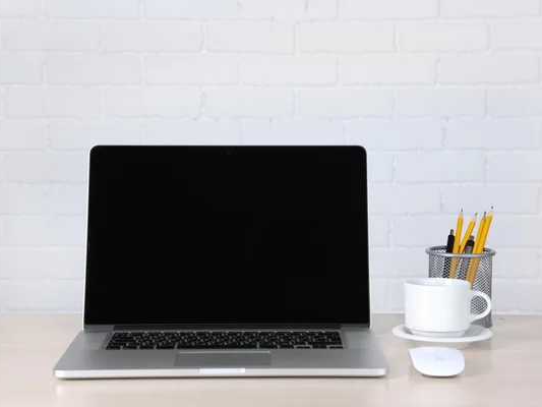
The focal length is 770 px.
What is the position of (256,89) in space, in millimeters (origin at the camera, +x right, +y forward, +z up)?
(-30, 1642, 243)

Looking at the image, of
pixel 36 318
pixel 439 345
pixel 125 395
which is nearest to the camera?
pixel 125 395

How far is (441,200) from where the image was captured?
166cm

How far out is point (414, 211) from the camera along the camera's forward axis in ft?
5.44

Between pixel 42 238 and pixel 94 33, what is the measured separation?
1.49ft

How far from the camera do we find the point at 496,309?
167cm

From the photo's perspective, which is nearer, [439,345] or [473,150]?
[439,345]

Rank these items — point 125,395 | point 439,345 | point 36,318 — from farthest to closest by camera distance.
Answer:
point 36,318, point 439,345, point 125,395

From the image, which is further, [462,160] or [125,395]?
[462,160]

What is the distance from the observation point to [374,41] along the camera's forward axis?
1.63 meters

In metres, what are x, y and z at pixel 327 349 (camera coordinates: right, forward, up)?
(0.08, 1.14, -0.22)

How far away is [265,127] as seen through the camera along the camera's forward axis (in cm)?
165

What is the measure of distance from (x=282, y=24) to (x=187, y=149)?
1.46ft

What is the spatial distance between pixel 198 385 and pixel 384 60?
0.89 metres

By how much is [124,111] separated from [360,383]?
872 millimetres

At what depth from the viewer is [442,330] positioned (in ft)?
3.93

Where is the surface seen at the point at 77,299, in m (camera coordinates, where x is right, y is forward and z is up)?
(-0.42, 1.69, -0.21)

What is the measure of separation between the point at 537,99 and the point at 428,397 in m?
0.89

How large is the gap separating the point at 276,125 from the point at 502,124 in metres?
0.48

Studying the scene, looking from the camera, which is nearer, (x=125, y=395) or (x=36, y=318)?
(x=125, y=395)

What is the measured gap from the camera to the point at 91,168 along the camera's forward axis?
1.31 m

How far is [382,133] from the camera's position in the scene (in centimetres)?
165

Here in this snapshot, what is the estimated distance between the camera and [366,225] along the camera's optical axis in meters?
1.31
